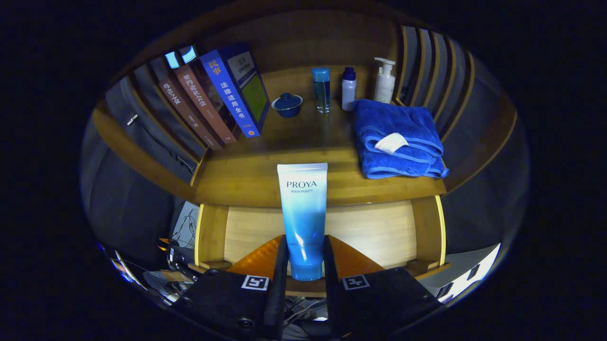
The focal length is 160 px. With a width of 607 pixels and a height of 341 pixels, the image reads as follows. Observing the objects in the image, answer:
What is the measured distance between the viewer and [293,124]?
0.355 metres

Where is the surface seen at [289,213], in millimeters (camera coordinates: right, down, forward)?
(-14, 32, 115)

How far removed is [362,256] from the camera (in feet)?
0.301

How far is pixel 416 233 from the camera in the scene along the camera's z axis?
28.0 cm

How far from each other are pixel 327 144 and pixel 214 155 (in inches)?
10.89

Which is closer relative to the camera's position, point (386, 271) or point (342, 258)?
point (386, 271)

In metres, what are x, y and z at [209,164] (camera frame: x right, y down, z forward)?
(-0.237, -0.036, 0.323)

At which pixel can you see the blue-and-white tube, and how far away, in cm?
[303, 213], 11.4 cm

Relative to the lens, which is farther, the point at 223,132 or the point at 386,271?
the point at 223,132

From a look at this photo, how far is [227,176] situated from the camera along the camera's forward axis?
0.976 ft

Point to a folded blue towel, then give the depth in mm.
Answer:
(398, 137), 207 mm

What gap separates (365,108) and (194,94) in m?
0.325

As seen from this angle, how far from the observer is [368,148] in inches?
9.01

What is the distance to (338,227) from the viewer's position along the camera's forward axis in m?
0.323

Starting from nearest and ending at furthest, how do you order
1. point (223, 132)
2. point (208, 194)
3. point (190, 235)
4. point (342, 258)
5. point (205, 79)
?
point (342, 258) < point (205, 79) < point (208, 194) < point (223, 132) < point (190, 235)

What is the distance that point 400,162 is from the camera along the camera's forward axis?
217mm

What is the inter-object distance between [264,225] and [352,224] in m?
0.207

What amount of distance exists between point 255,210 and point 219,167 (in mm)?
152

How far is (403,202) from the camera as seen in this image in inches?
12.69
